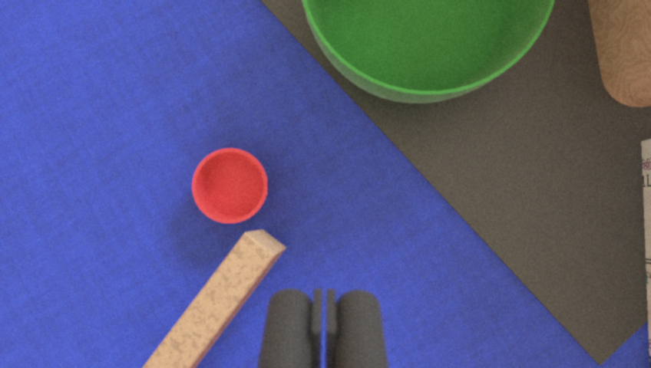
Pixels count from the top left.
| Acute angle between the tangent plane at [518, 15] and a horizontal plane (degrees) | 78 |
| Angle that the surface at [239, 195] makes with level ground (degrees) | 0 |
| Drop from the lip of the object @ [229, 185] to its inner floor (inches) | 0.6 |
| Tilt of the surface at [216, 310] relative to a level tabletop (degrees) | 0 |
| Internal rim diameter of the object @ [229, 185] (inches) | 1.3 |
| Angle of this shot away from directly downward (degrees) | 4 |
